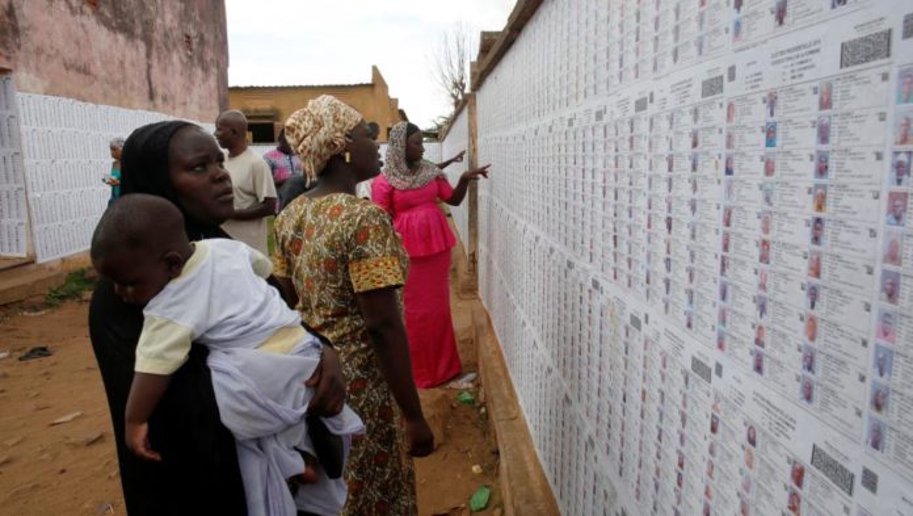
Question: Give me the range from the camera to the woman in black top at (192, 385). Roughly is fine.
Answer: 204 centimeters.

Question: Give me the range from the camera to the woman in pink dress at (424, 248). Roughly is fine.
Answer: 472 centimeters.

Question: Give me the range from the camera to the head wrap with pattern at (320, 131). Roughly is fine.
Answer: 256 centimeters.

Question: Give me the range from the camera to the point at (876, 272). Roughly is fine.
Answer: 138 centimeters.

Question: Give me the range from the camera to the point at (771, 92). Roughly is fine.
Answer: 151 centimeters.

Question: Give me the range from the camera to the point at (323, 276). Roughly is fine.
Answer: 248 centimeters.

